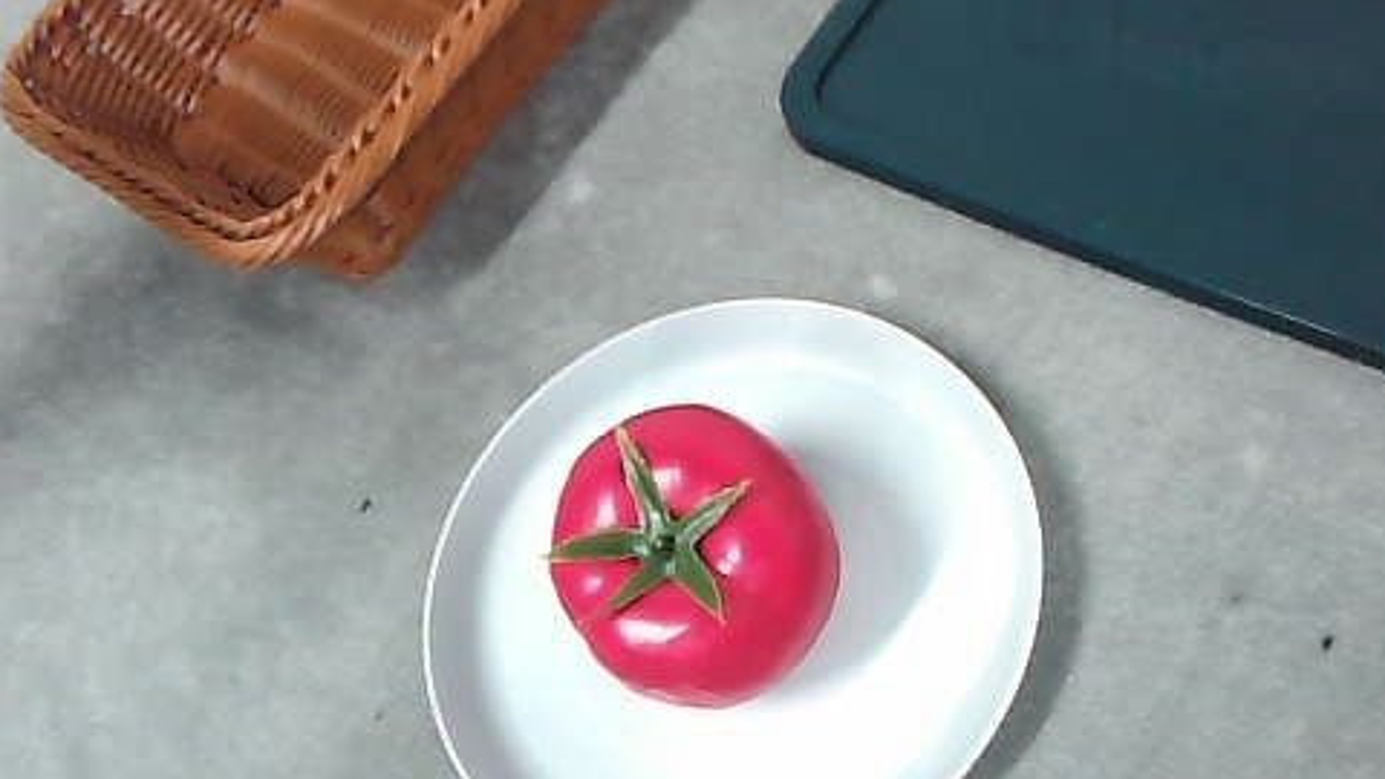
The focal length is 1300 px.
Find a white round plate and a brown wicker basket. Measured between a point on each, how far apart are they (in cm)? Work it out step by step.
White round plate: at (921, 641), depth ≈ 36.3 cm
Brown wicker basket: at (318, 33), depth ≈ 53.6 cm
Gap in the image plane ≈ 32.4 cm
Depth gap = 53.6 - 36.3 = 17.3 cm
Straight-line distance = √(gap in the image plane² + depth gap²) = √(32.4² + 17.3²) = 36.7 cm
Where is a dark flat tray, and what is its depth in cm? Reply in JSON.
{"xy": [1239, 102], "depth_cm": 39.8}
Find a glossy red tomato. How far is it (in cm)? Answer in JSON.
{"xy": [691, 555], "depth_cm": 32.4}
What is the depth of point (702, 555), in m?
0.329
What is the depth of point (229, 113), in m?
0.533
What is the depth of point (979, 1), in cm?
44.3
